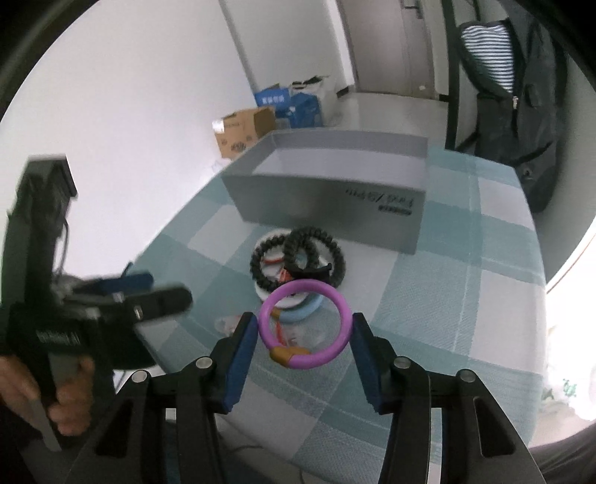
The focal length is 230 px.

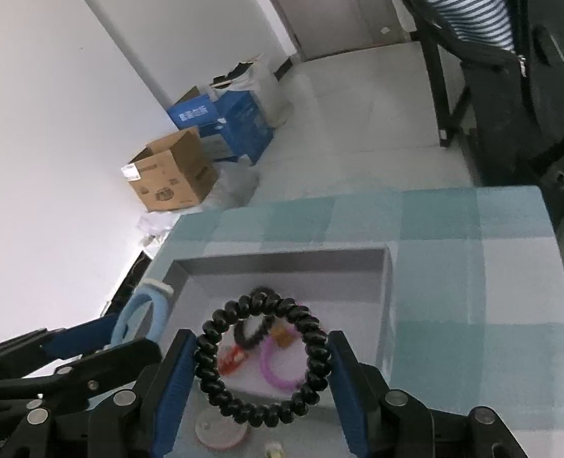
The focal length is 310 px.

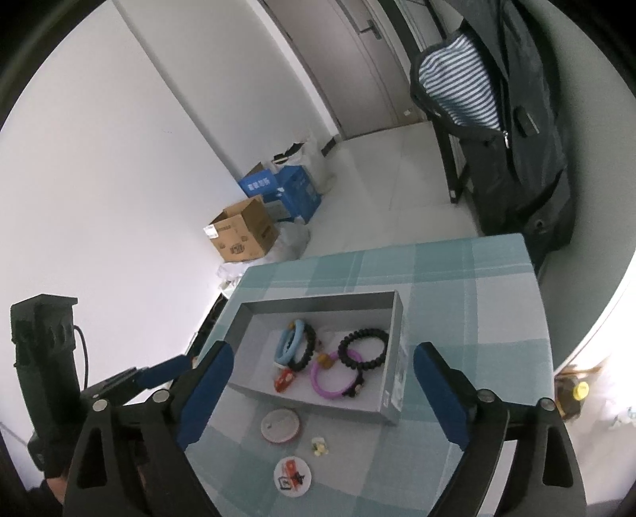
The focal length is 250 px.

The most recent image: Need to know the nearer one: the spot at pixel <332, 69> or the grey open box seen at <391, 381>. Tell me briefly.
Looks like the grey open box seen at <391, 381>.

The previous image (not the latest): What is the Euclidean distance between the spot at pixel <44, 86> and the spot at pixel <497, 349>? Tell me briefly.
Estimated: 126.0 centimetres.

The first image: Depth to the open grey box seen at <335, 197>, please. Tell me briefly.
About 16.3 centimetres from the camera.

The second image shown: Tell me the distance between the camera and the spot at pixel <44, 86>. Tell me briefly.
Depth: 75.2 centimetres.

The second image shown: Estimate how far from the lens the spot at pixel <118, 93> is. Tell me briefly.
The depth is 101.2 centimetres.

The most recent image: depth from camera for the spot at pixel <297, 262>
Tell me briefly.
Approximately 39.0 centimetres.

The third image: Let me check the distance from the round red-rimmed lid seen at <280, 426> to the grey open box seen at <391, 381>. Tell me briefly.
~12.5 centimetres

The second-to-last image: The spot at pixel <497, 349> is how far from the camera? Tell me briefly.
It's about 15.4 centimetres away.

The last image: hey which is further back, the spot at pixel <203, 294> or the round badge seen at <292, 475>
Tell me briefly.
Farther: the spot at pixel <203, 294>

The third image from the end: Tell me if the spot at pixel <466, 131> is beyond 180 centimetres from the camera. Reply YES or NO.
NO

